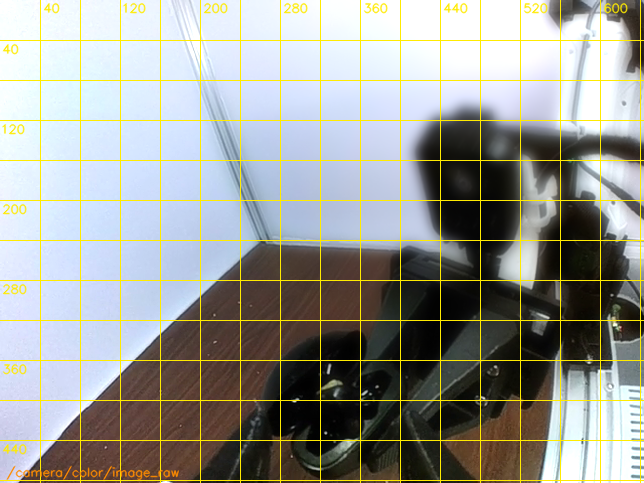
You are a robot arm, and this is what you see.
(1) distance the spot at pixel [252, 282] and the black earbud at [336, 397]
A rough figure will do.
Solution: 66 cm
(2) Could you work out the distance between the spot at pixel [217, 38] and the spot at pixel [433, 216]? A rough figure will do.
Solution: 79 cm
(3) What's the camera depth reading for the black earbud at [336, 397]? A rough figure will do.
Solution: 10 cm
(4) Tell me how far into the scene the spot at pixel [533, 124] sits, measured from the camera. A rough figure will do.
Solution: 47 cm
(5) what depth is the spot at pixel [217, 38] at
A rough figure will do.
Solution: 67 cm
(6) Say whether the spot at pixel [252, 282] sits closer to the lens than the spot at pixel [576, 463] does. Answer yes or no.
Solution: no
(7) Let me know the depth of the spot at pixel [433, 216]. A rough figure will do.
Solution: 13 cm
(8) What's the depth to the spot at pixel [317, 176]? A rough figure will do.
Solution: 76 cm
